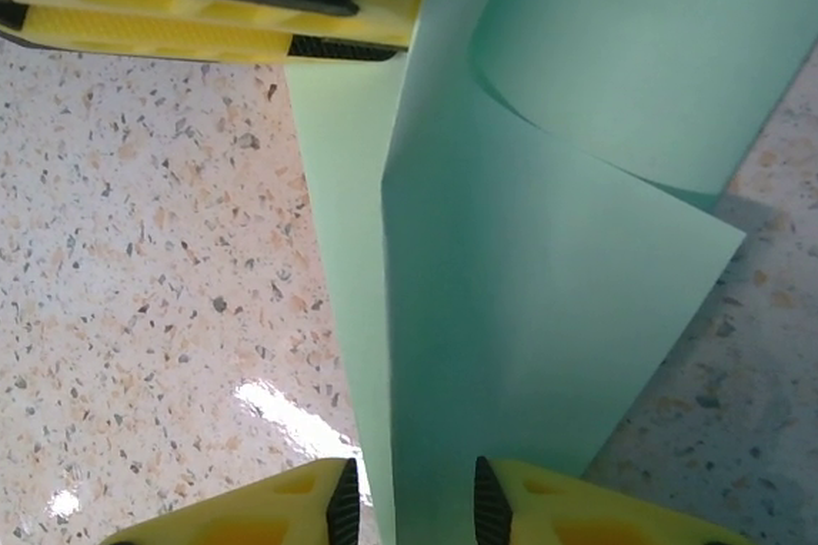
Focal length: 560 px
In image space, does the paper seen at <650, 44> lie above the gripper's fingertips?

yes

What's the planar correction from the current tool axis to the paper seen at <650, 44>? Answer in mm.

right by 39 millimetres; up by 66 millimetres

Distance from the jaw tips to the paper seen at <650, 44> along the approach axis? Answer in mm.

32 millimetres

